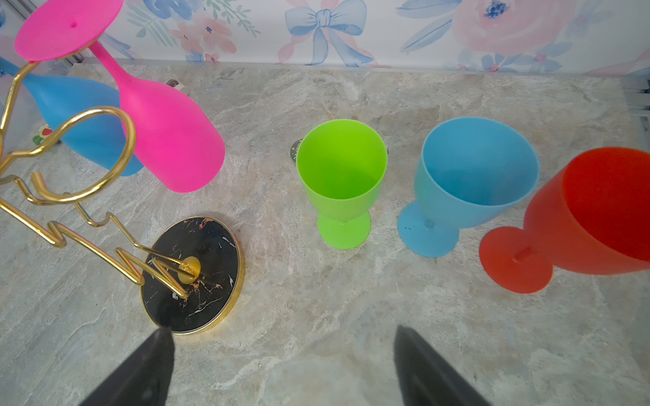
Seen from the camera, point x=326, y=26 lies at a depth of 48 cm.
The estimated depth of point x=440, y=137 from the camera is 28 cm.
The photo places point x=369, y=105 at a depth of 49 cm.
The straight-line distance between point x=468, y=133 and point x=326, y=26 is 34 cm.
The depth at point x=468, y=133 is 28 cm.
